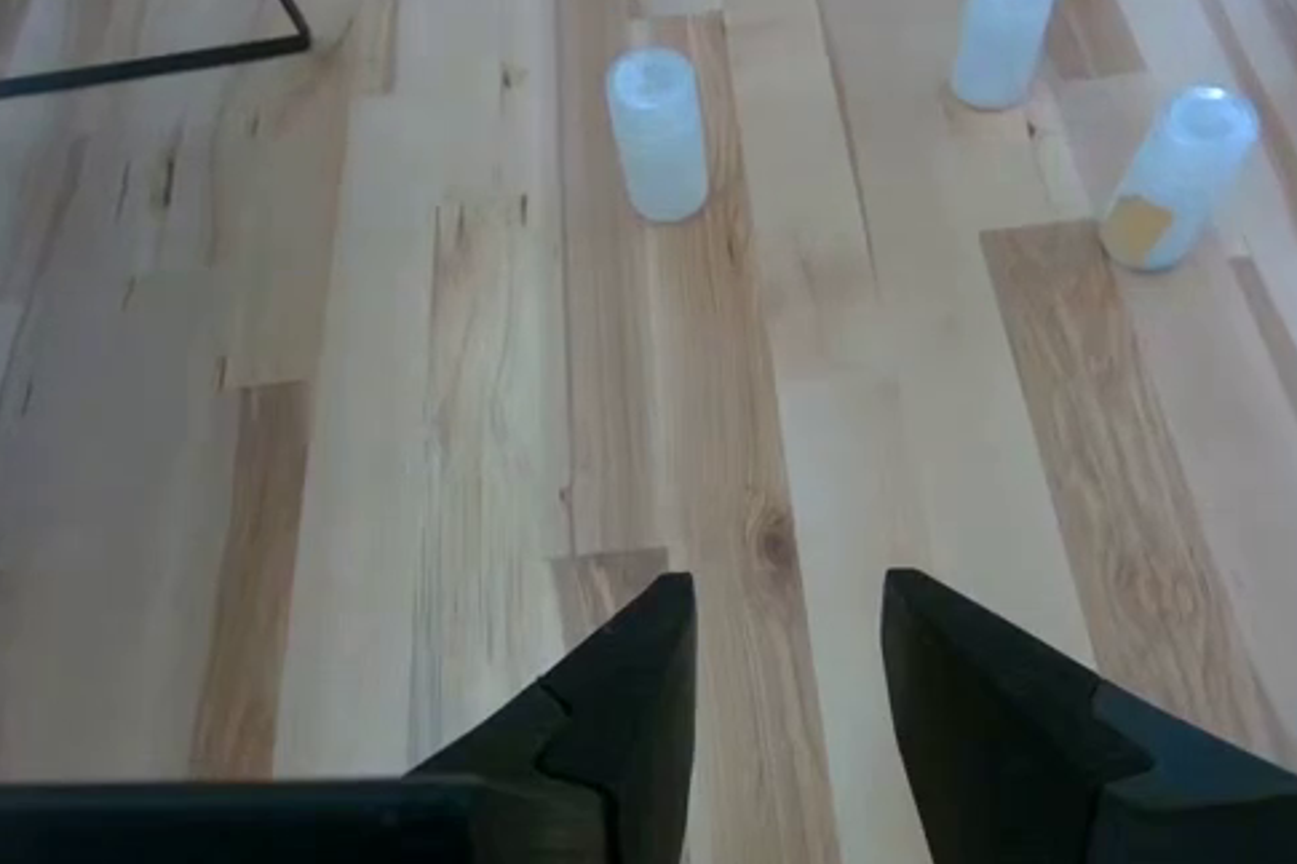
### the small white bottle at <651, 81> broader than 0.053m
Format: JSON
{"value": false}

### Longest side of the small white bottle at <651, 81> — how long? (in meters) Format: JSON
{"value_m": 0.064}

### Please report the distance between the lens and the small white bottle at <651, 81>. (in meters) Format: JSON
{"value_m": 0.305}

